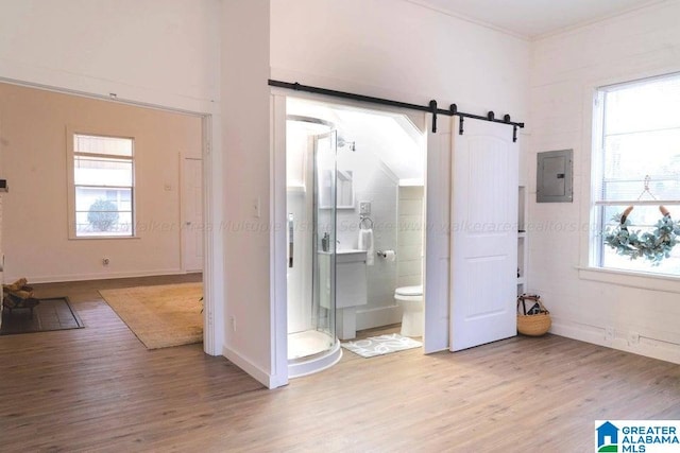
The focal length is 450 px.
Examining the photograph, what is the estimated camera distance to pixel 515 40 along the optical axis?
4.32 m

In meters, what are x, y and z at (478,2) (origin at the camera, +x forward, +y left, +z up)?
(3.64, -1.11, 1.80)

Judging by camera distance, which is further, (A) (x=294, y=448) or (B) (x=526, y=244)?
(B) (x=526, y=244)

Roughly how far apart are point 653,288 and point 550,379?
1252 millimetres

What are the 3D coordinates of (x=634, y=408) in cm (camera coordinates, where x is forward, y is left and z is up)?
(275, -178, -111)

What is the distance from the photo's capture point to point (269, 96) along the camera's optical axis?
9.68 ft

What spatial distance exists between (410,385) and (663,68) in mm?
3152

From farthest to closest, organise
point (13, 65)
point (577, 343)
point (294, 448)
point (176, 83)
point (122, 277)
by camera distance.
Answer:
1. point (122, 277)
2. point (577, 343)
3. point (176, 83)
4. point (13, 65)
5. point (294, 448)

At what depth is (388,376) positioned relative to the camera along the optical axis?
329cm

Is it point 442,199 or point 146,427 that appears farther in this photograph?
point 442,199

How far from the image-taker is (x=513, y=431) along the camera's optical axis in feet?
8.16

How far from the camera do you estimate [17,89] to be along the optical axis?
6.64 metres

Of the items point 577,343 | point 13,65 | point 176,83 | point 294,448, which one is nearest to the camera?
point 294,448

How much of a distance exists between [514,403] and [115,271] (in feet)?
22.0

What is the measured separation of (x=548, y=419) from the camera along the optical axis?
8.62 feet

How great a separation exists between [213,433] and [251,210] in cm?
146

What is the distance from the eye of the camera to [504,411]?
2.73m

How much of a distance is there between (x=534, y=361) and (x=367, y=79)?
8.46ft

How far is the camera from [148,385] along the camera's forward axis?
310cm

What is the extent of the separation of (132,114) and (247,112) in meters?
5.27

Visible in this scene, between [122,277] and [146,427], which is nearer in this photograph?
[146,427]

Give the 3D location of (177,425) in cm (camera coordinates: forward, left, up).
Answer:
(252, 90, -111)

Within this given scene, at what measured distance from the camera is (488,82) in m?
4.12
